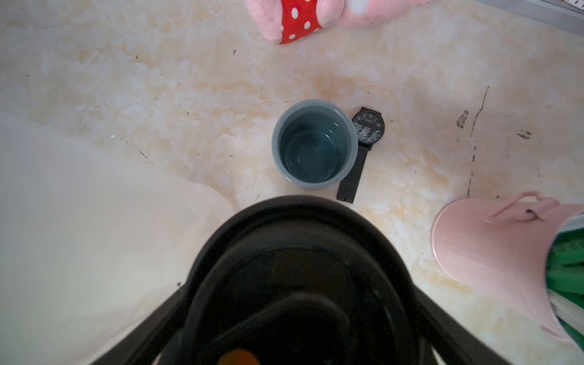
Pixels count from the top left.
the short grey-blue cup located at [314, 144] z distance from camera ... 243 mm.
point [293, 114] z-depth ... 185 mm.
real distance the short grey-blue cup located at [314, 144] to the black watch located at [366, 133] ... 65 mm.
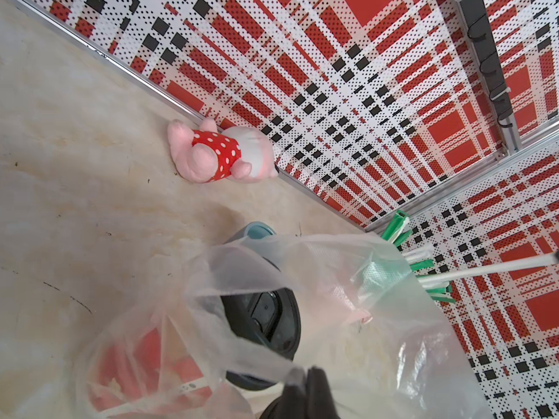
point [538, 398] z distance from camera ... 534 mm.
point [73, 245] z-depth ... 301 mm.
real distance point [73, 245] to point [194, 221] ... 151 mm.
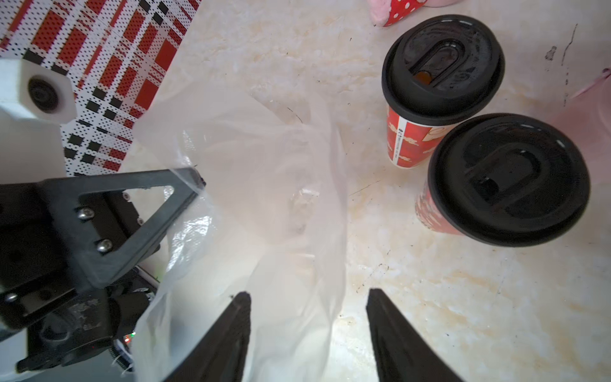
point [92, 100] z distance from camera ... 478 mm.
point [356, 38] z-depth ... 402 mm.
real distance point [356, 38] to point [341, 32] ... 34 mm.
